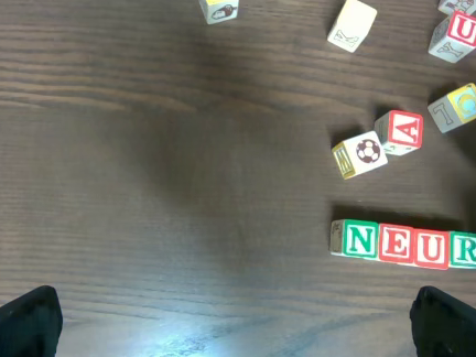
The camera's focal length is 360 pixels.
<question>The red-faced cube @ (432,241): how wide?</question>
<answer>approximately 2.9 centimeters</answer>
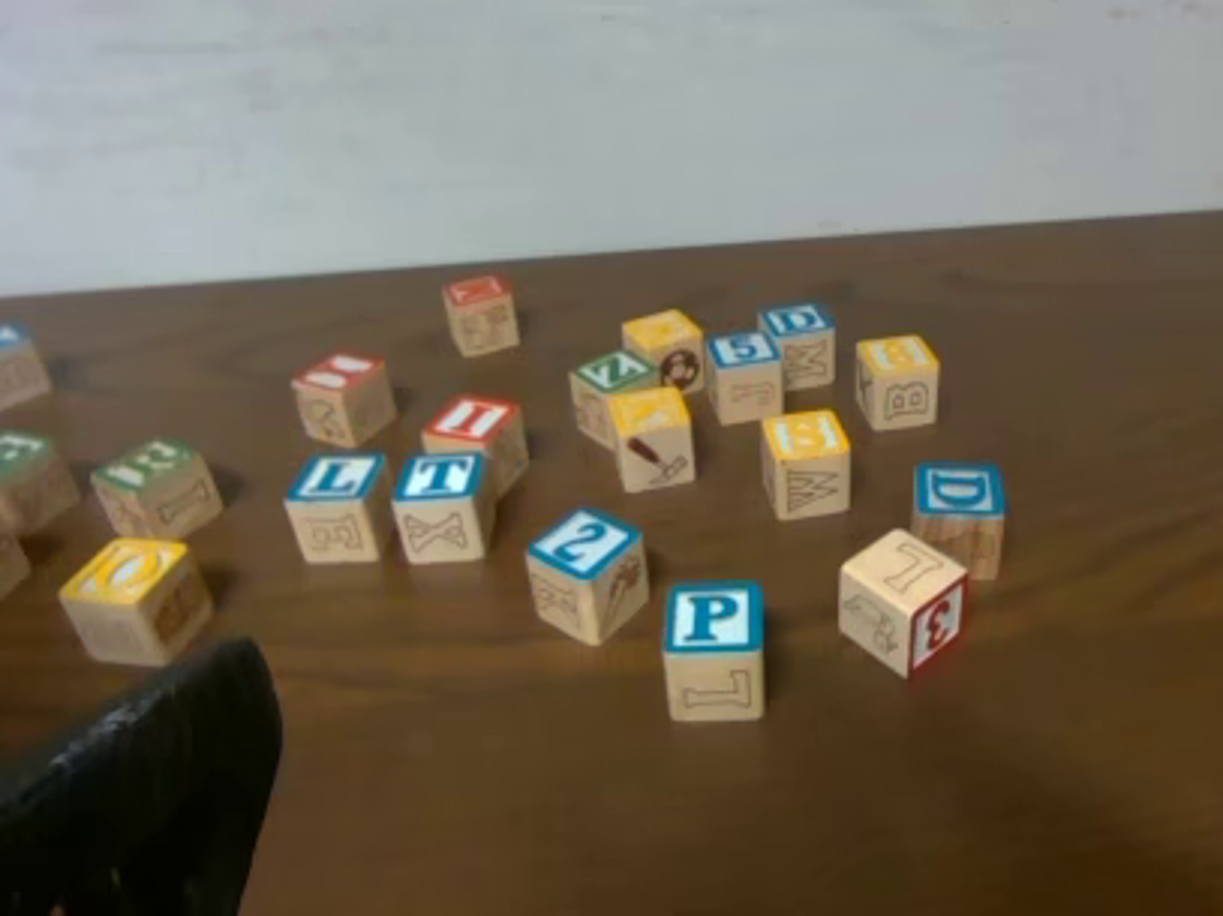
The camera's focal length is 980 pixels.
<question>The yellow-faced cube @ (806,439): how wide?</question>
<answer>approximately 3.2 centimeters</answer>
